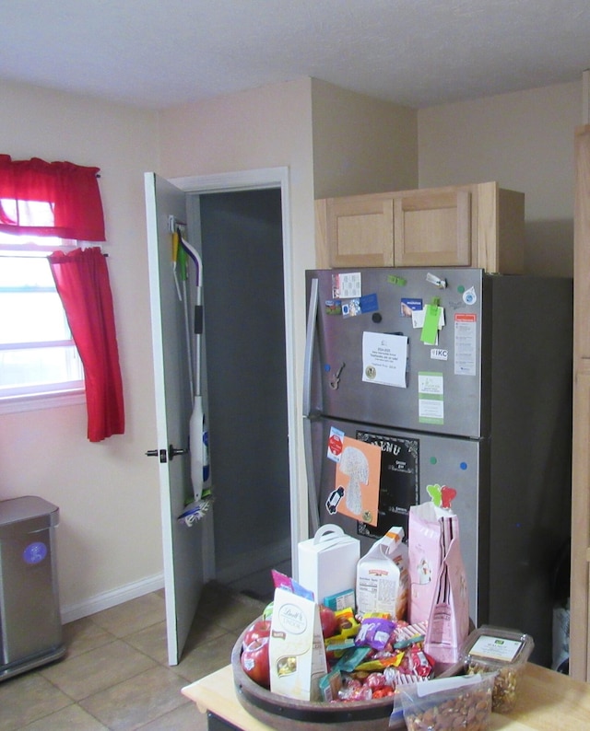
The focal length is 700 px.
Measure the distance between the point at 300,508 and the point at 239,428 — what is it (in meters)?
0.91

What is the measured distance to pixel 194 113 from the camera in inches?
133

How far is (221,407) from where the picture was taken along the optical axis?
383 centimetres

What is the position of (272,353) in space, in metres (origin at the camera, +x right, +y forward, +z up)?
(-0.13, 4.14, 0.07)

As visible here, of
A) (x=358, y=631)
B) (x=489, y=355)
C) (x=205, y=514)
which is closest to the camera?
(x=358, y=631)

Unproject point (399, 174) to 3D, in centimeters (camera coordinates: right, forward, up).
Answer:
(52, 346, 94)

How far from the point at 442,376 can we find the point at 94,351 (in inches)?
66.2

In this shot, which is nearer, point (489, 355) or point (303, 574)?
point (303, 574)

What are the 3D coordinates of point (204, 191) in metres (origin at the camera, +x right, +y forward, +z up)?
(-0.44, 3.36, 0.84)

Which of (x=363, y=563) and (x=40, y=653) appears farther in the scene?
(x=40, y=653)

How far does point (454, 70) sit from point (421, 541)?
2.16 meters

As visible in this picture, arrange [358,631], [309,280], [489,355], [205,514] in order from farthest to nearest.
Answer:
[205,514] → [309,280] → [489,355] → [358,631]

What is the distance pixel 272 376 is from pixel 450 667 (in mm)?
2913

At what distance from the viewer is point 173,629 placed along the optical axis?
2.98m

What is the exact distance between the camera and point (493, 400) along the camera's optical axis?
240 centimetres

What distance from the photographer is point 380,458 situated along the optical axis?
2.60 meters

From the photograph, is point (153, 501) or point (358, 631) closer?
point (358, 631)

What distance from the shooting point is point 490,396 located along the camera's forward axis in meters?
2.38

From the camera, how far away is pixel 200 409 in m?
3.22

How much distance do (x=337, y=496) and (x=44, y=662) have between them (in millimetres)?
1459

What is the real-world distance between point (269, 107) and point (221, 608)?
242cm

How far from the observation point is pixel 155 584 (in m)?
3.72

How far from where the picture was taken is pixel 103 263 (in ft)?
10.9
